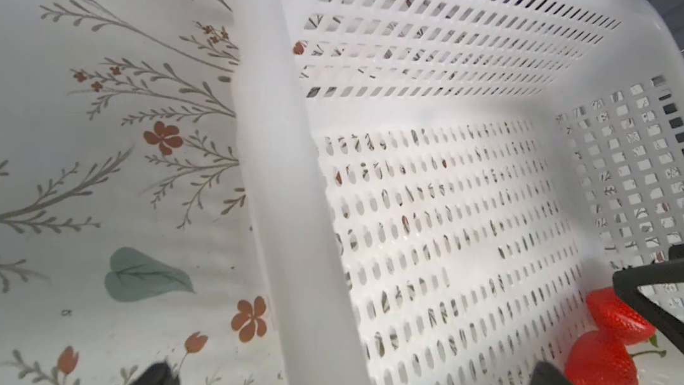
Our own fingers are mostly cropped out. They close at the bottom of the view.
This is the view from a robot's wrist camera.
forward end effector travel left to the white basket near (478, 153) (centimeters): 20.5
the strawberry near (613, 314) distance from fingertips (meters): 0.272
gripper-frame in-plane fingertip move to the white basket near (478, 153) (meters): right: 0.092; down: 0.056
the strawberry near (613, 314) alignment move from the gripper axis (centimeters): right: 18.0; down: 14.2
